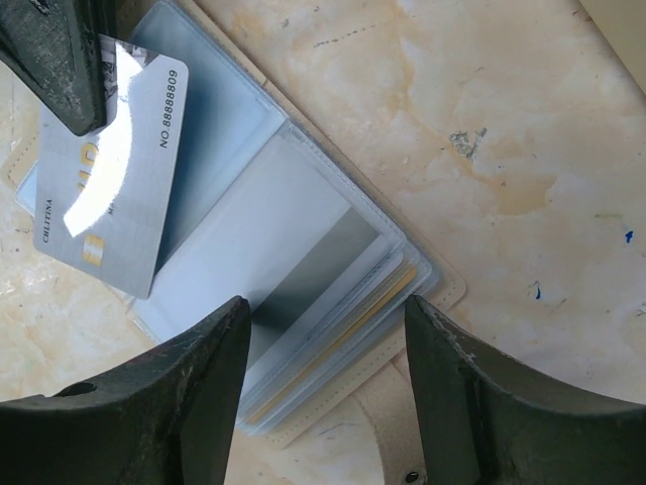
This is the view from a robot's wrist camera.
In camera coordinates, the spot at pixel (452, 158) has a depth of 0.15 metres.
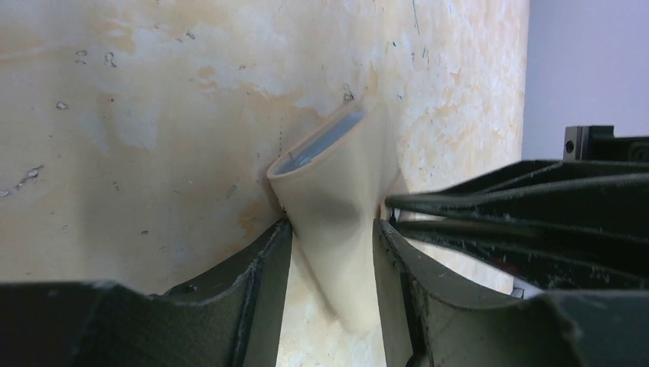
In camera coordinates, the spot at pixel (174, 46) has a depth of 0.11 metres.
